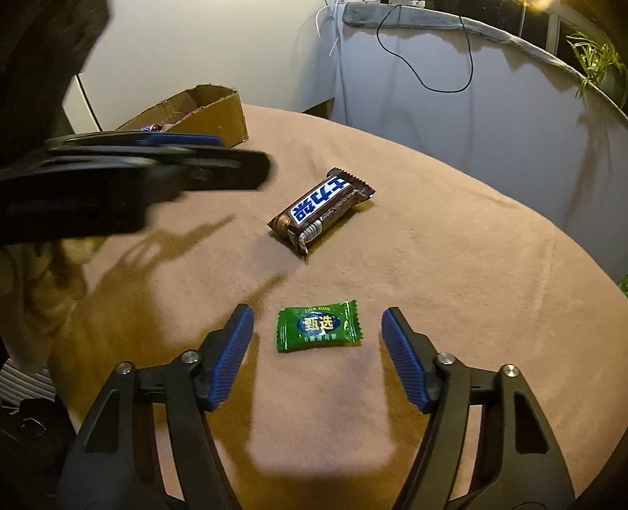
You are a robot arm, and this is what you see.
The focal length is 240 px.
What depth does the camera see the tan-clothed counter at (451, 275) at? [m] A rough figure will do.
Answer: roughly 0.14 metres
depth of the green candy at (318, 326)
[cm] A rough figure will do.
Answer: roughly 13 centimetres
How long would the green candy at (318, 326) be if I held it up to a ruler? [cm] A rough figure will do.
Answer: roughly 5 centimetres
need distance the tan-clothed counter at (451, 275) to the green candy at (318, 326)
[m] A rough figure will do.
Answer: roughly 0.09 metres
